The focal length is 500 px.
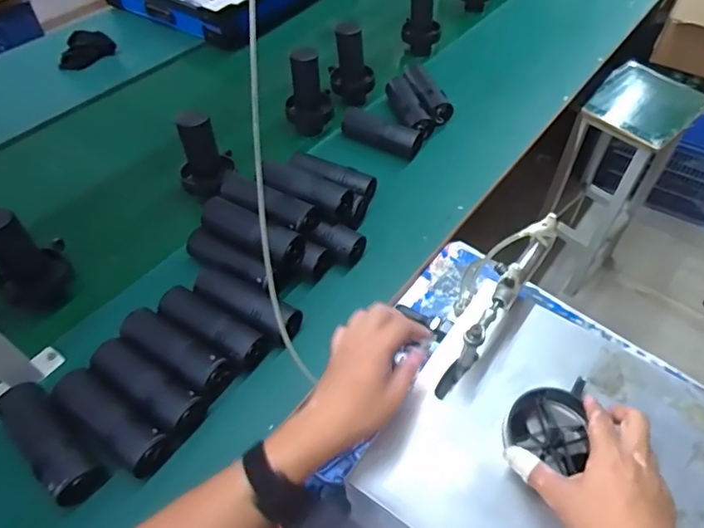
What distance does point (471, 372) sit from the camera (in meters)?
0.552

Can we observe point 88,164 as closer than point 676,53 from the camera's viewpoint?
Yes

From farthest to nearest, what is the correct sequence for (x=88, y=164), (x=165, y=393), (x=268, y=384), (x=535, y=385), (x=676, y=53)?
(x=676, y=53)
(x=88, y=164)
(x=268, y=384)
(x=165, y=393)
(x=535, y=385)

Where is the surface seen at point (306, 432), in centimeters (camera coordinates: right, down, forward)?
(-3.9, 14.9, 44.6)

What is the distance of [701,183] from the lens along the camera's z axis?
176.1 centimetres

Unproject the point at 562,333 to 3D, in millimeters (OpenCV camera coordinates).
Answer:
(248, 82, 577)

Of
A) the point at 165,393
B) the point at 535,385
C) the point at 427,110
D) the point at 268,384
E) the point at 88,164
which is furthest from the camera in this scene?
the point at 88,164

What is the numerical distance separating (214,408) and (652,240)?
1599 mm

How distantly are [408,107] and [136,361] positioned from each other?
27.22 inches

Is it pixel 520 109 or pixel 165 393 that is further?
pixel 520 109

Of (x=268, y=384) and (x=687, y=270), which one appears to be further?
(x=687, y=270)

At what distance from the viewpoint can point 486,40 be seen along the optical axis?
134.6 centimetres

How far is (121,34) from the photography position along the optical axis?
4.251 ft

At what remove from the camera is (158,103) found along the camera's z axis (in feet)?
4.222

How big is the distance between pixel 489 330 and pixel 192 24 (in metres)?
1.185

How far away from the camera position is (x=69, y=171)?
123.8cm

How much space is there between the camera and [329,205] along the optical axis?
81.4 centimetres

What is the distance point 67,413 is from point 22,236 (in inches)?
10.06

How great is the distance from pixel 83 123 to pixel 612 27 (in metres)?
1.369

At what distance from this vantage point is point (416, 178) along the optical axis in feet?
3.200

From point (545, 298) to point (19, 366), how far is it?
2.457 feet

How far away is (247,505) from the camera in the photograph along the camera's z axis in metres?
0.437

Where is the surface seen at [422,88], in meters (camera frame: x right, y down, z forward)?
(0.153, -0.379, 1.077)
